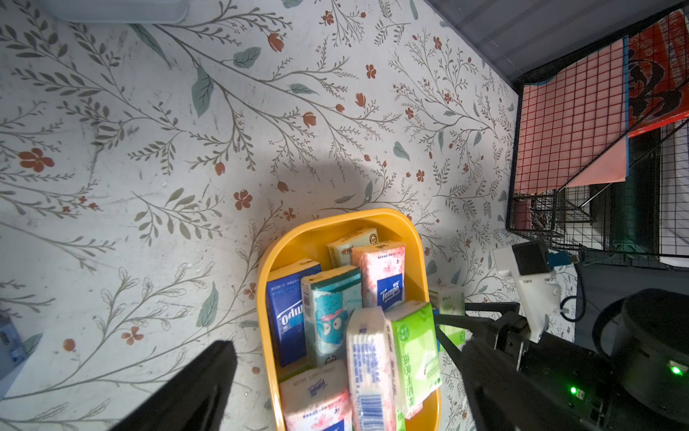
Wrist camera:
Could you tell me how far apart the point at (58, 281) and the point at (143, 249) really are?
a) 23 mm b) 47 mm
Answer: b
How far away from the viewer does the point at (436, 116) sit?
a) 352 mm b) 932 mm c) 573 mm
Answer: a
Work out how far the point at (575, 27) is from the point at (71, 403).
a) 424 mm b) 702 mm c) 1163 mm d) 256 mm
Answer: b
